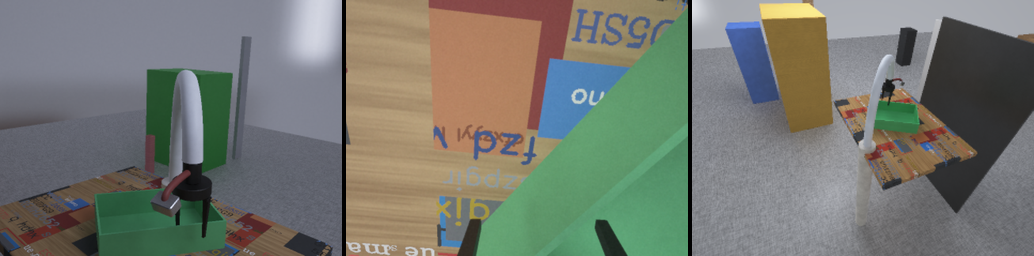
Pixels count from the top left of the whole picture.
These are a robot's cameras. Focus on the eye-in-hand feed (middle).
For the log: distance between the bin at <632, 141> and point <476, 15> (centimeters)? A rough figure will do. 11 centimeters
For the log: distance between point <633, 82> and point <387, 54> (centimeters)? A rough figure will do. 15 centimeters
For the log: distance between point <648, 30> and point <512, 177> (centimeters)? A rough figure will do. 13 centimeters
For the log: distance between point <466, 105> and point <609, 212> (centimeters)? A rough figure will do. 14 centimeters
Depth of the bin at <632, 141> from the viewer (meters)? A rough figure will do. The bin at <632, 141> sits about 0.11 meters away.
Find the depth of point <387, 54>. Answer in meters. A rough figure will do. Maybe 0.15 meters.
